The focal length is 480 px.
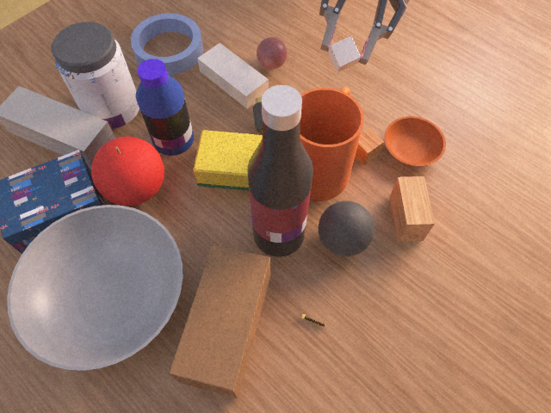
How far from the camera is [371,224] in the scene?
505mm

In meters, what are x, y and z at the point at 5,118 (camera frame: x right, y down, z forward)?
(-0.331, -0.108, 0.584)

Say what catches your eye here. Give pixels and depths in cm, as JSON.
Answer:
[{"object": "sponge", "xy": [225, 159], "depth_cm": 55.9}, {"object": "block", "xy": [343, 54], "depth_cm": 56.6}]

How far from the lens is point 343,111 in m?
0.530

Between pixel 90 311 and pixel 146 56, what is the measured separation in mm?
352

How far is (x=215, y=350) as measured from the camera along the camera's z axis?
0.436 metres

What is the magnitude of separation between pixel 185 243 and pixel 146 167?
0.097 m

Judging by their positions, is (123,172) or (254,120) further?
(254,120)

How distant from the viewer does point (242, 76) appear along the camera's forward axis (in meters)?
0.635

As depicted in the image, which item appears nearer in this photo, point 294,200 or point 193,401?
point 294,200

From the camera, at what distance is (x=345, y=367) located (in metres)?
0.483

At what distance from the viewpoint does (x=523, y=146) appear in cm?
61.3

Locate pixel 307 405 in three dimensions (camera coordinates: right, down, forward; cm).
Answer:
(3.2, 19.5, 46.6)

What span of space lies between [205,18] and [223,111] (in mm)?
183

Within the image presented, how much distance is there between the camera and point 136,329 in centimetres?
49.2

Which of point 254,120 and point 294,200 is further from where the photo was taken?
point 254,120

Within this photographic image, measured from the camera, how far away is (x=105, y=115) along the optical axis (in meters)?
0.593

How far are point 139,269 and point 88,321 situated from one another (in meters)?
0.074
